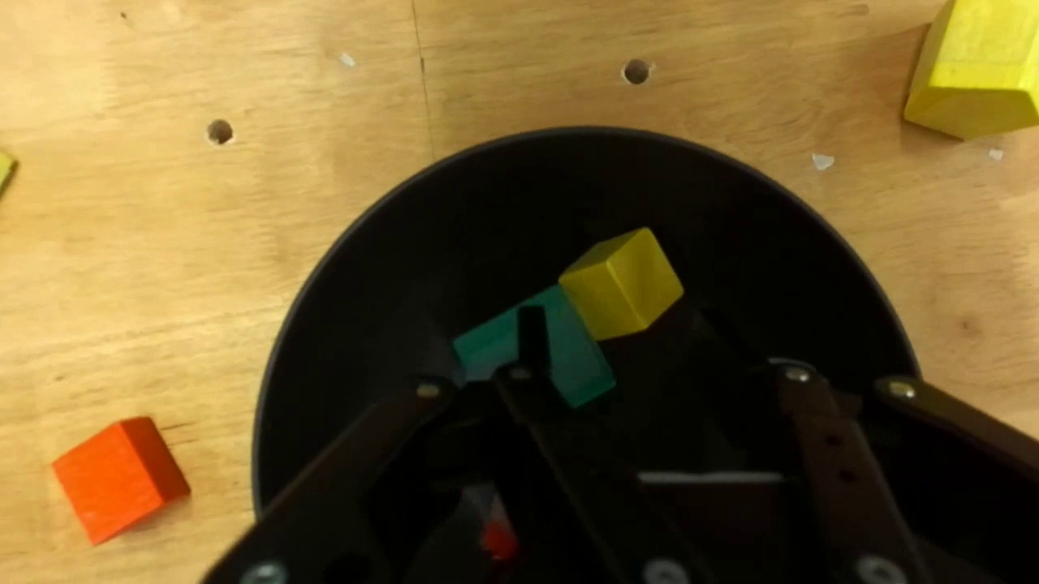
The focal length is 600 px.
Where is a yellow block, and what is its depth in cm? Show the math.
Location: (622, 285)
Endpoints: (578, 313), (666, 259)
Size in the image = √((666 - 578)² + (313 - 259)²) = 103 px
True size ≈ 3.1 cm
Depth = focal length × true size / size in the image = 600 × 3.1 / 103 = 18.1 cm
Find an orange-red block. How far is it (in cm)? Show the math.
Location: (114, 483)
Endpoints: (95, 434), (143, 520)
Size in the image = √((143 - 95)² + (520 - 434)²) = 98 px
True size ≈ 3.4 cm
Depth = focal length × true size / size in the image = 600 × 3.4 / 98 = 20.8 cm
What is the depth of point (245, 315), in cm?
22.2
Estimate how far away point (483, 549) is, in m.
0.192
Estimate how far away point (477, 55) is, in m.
0.227
